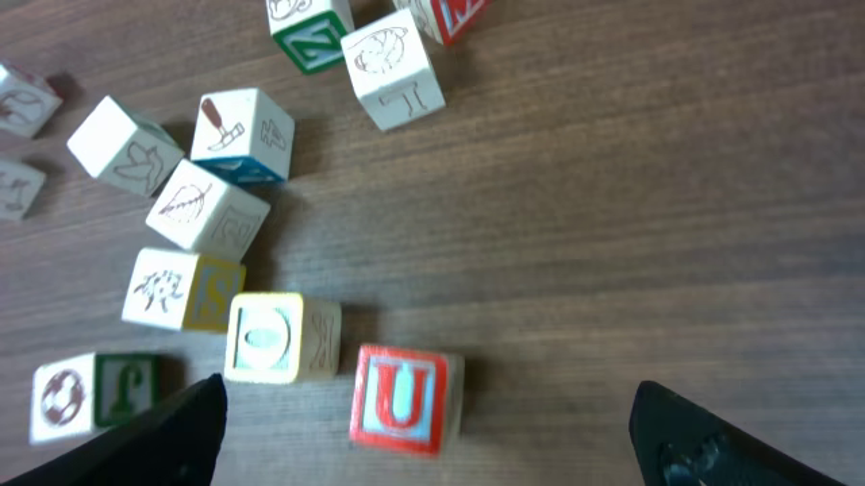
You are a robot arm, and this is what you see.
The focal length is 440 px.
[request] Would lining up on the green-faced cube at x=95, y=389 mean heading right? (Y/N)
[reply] N.
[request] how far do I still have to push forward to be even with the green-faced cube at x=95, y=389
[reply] 0.056 meters.
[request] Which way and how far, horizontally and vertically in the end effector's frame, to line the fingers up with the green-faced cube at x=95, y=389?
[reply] 0.129 meters left, 0.051 meters down.
